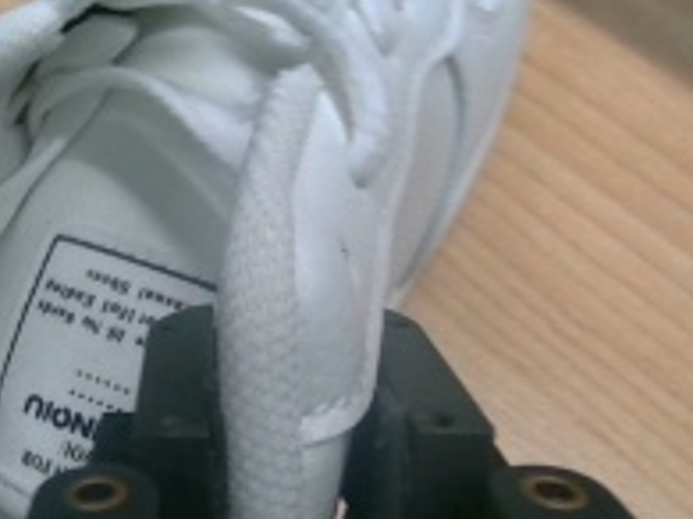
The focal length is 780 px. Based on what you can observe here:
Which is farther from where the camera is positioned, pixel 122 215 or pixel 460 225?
pixel 460 225

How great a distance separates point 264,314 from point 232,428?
0.041 ft

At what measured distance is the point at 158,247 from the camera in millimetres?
123

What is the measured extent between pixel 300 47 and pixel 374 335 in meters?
0.052

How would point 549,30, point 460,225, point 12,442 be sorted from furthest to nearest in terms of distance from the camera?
point 549,30 → point 460,225 → point 12,442

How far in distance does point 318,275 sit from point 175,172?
0.149ft

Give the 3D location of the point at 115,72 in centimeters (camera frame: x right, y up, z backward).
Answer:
(-3.9, 3.1, -12.7)

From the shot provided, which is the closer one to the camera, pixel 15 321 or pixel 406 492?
pixel 406 492

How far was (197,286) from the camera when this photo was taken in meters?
0.121

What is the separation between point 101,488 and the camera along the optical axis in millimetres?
68

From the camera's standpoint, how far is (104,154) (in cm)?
12.9

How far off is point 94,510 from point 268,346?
0.025 m

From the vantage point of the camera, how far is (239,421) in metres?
0.080

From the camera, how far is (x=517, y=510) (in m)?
0.069

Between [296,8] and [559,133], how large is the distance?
0.114 metres

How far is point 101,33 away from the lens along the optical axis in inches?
5.19

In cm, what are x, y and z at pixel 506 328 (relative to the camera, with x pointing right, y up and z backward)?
(3.6, -1.7, -19.0)

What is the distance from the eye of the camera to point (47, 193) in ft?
0.420

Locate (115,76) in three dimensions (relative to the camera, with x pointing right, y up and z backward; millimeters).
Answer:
(-38, 30, -126)

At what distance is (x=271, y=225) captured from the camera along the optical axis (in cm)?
8.6

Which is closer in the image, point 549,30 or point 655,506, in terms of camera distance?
point 655,506

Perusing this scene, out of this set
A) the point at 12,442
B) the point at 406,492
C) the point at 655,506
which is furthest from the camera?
the point at 655,506

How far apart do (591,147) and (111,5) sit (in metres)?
0.136
